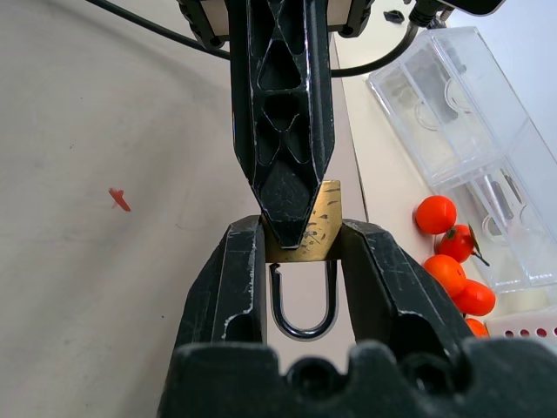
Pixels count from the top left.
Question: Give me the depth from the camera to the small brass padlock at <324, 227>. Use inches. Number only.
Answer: 4.1

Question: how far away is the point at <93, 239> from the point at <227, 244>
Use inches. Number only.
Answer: 4.8

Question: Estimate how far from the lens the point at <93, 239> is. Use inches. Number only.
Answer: 6.9

